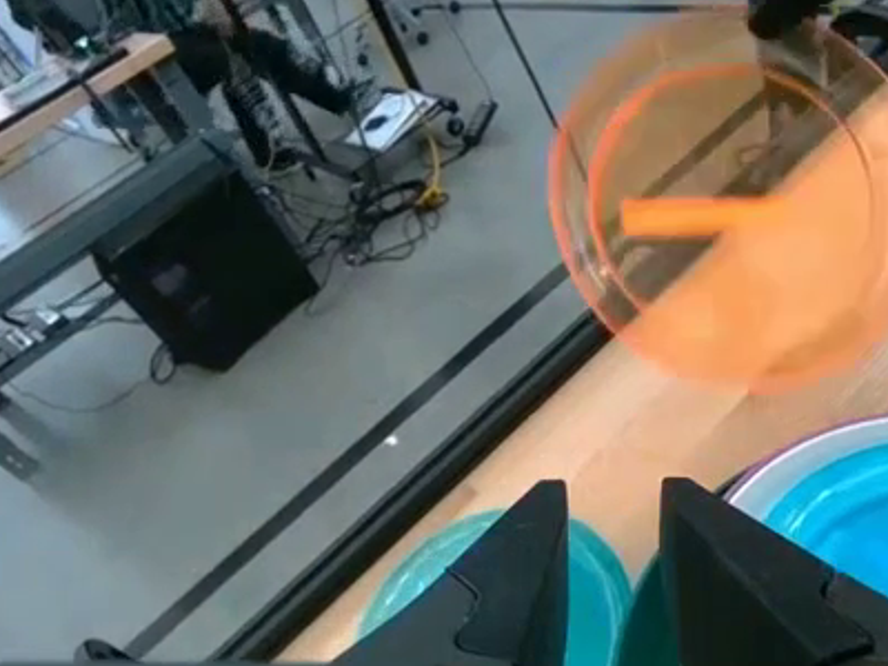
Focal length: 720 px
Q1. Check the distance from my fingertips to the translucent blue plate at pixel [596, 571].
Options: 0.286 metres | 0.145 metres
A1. 0.286 metres

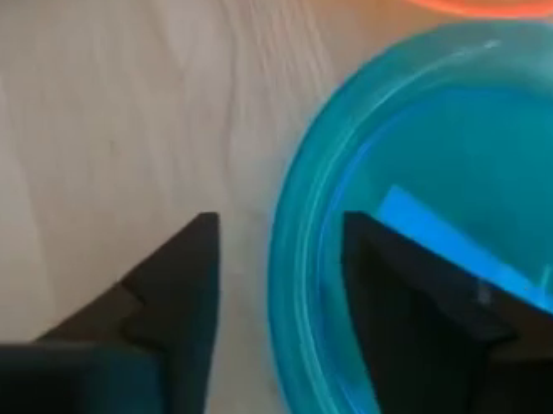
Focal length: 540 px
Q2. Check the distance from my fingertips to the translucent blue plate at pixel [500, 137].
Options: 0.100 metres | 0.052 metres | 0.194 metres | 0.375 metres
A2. 0.100 metres

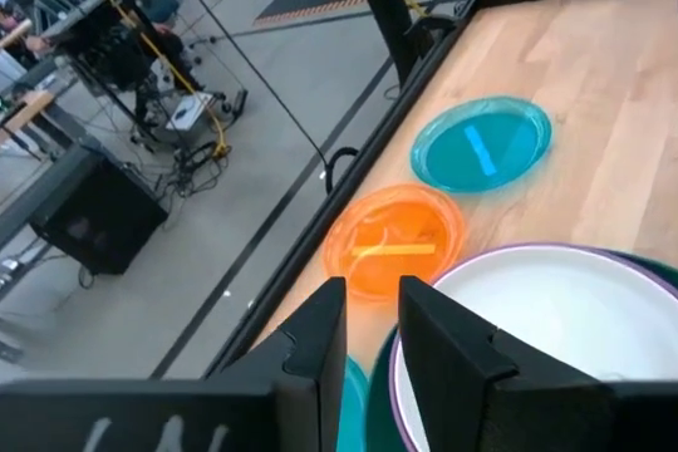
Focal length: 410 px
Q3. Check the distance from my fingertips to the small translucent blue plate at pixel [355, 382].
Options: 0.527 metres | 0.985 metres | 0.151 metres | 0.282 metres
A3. 0.282 metres

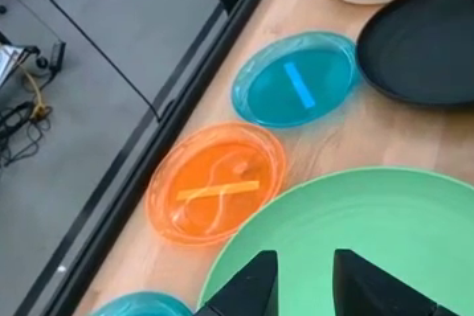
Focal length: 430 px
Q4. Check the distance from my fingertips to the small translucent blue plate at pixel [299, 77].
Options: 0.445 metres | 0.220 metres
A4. 0.445 metres

